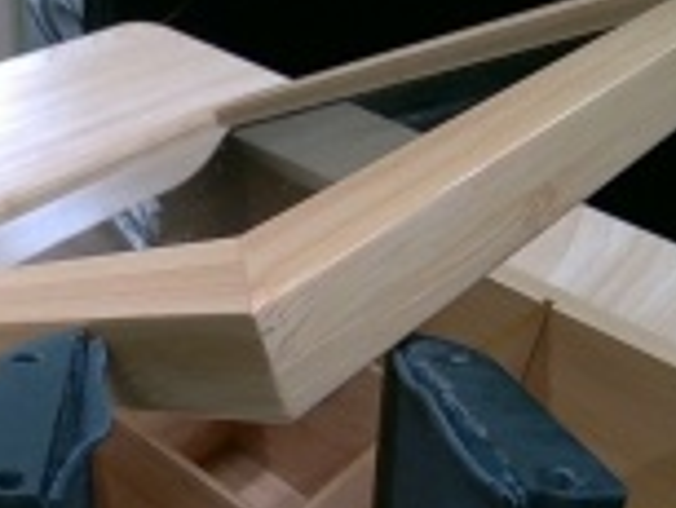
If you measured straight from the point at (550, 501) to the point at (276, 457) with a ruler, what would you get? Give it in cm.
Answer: 26.5 centimetres.
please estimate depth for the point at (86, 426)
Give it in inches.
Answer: 3.3 inches.
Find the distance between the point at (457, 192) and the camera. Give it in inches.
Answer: 5.0 inches.
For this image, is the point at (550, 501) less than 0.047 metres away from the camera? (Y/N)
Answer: N.
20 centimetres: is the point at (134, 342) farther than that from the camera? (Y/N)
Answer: N.
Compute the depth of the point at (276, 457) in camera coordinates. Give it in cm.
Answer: 33.1 centimetres.
